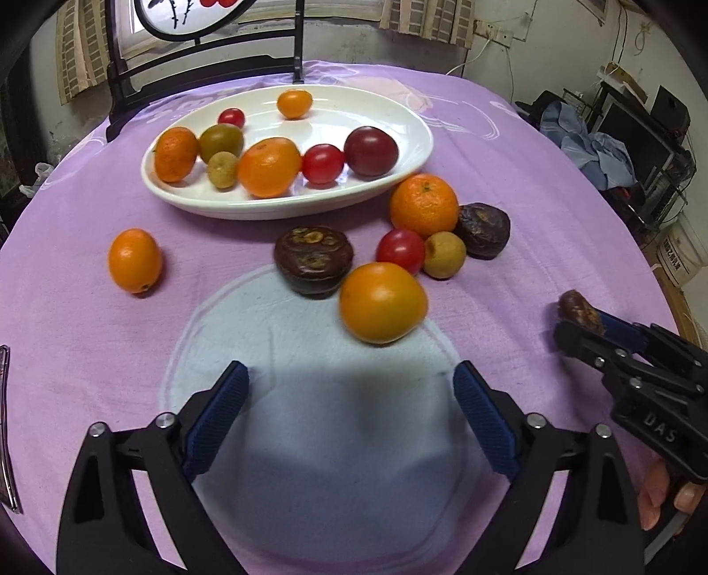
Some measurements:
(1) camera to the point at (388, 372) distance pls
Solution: 125 mm
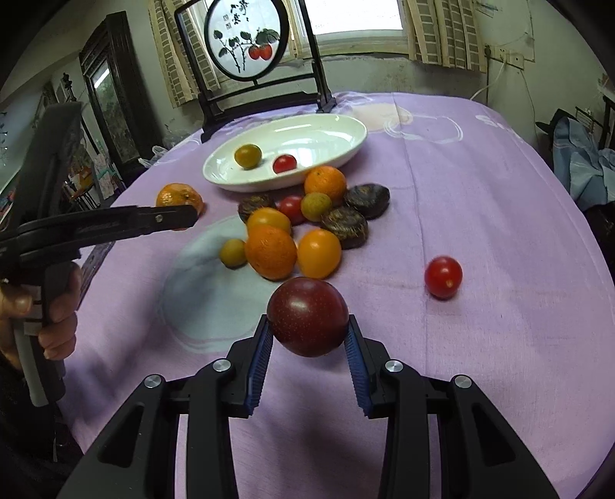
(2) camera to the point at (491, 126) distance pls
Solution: 310 mm
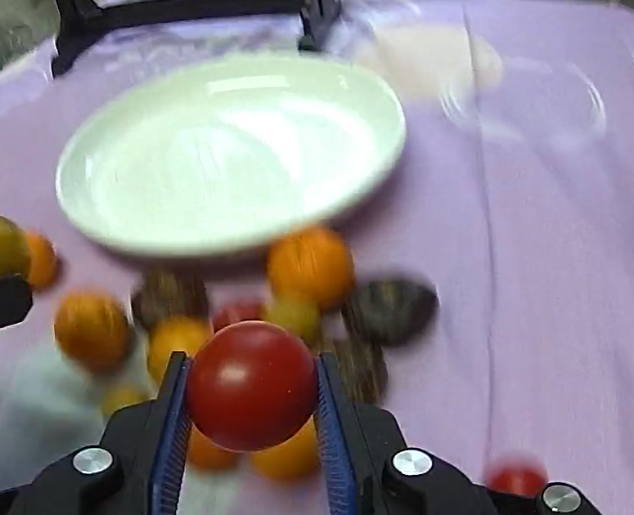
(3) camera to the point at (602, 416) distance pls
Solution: 201 mm
